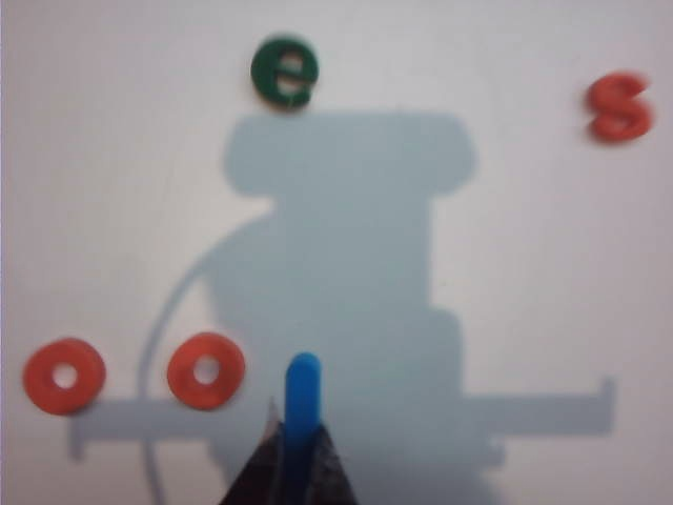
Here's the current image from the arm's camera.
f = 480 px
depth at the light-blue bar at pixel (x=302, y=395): 0.095 m
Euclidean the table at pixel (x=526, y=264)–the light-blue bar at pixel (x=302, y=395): 0.105 m
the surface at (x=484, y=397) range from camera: 0.166 m
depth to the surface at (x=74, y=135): 0.165 m
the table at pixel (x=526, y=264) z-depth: 0.167 m
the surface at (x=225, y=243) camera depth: 0.165 m
